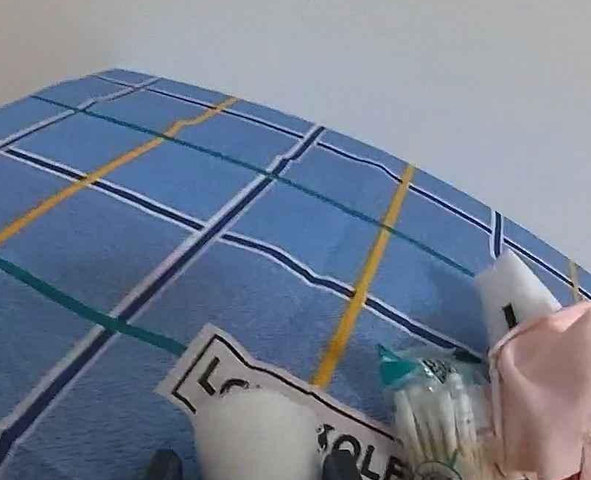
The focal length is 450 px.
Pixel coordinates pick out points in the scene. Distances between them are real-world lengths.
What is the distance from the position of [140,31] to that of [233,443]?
1.326 feet

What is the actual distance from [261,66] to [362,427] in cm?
31.6

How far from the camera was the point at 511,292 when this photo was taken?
0.182m

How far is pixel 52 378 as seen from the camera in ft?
0.422

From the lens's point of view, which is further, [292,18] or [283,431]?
[292,18]

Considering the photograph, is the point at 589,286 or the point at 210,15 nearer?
the point at 589,286

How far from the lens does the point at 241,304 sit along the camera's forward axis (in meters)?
0.183

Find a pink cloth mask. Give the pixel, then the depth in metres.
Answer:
[569,392], 0.113 metres

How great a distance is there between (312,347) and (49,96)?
11.95 inches

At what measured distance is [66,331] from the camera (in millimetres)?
146

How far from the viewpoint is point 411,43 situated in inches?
12.75

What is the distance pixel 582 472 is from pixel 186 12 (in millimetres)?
420

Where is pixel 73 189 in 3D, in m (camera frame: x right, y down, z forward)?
(-0.116, -0.031, 0.221)

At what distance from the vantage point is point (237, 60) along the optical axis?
0.377 metres

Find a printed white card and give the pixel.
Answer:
[245,377]

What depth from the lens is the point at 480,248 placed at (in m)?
0.292

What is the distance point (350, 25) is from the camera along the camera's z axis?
333 millimetres

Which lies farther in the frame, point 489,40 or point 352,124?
point 352,124

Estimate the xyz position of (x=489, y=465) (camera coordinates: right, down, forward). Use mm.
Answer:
(64, 68, 123)
